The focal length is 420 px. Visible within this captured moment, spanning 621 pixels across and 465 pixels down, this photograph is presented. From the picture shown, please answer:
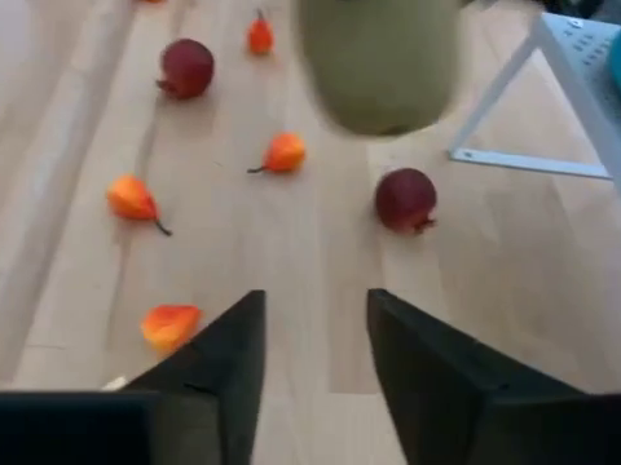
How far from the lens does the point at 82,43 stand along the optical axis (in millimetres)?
384

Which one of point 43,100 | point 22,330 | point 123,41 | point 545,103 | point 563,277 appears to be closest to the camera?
point 22,330

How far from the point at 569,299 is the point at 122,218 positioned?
357mm

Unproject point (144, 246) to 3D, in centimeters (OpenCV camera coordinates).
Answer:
(-11.8, 1.0, 29.0)

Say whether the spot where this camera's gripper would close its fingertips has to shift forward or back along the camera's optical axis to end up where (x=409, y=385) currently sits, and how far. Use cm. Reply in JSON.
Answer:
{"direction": "back", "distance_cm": 2.8}

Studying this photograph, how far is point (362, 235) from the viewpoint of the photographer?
34.1cm

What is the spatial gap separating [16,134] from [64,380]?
203 millimetres

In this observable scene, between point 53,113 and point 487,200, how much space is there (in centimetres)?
38.5

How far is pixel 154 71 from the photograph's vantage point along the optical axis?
0.386 m

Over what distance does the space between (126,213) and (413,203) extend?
211 millimetres

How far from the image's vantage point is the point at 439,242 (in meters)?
0.355

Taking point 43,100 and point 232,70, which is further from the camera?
point 232,70

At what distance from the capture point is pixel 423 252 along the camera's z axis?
34.6cm

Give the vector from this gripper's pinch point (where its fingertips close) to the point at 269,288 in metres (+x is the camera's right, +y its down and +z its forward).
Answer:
(-0.030, 0.021, 0.186)

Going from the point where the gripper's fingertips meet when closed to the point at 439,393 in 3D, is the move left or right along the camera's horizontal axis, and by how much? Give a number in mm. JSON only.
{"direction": "right", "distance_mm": 20}

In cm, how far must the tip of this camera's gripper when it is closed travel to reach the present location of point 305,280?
19.7

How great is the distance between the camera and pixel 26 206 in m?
0.284

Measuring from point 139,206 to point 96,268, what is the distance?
51 millimetres

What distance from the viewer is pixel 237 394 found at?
0.220ft

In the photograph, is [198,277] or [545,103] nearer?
[198,277]

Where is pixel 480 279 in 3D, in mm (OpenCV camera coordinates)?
(134, 37, 345)

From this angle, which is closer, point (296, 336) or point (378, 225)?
point (296, 336)

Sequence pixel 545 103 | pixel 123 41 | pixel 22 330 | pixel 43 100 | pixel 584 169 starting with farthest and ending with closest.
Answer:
pixel 545 103 > pixel 584 169 > pixel 123 41 > pixel 43 100 > pixel 22 330

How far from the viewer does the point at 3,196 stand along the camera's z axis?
283mm

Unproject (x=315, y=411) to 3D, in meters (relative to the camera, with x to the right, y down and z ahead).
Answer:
(0.002, 0.111, 0.260)

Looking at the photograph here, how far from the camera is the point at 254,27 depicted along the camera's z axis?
16.40 inches

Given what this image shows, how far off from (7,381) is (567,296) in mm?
405
